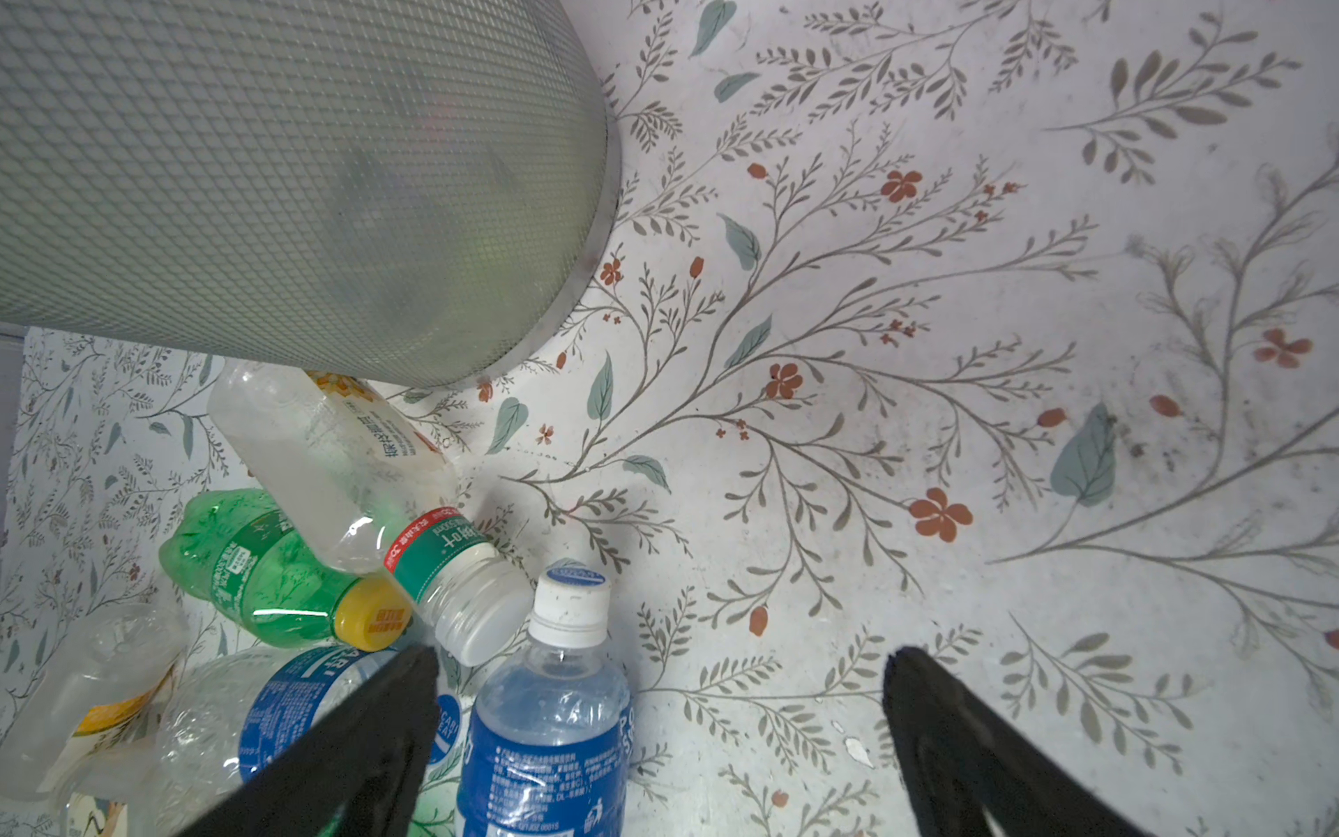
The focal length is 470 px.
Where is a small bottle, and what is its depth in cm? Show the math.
Location: (551, 725)
Edges: (478, 694), (631, 713)
Apparent span = sqrt((631 - 478)**2 + (713 - 694)**2) = 154 px
Physical span ~ 5.9 cm
Distance = focal length * physical span / apparent span = 470 * 5.9 / 154 = 18.0 cm
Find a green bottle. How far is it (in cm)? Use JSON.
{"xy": [239, 559], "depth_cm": 23.7}
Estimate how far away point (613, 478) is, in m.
0.229
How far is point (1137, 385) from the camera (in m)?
0.159
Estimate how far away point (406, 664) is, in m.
0.085
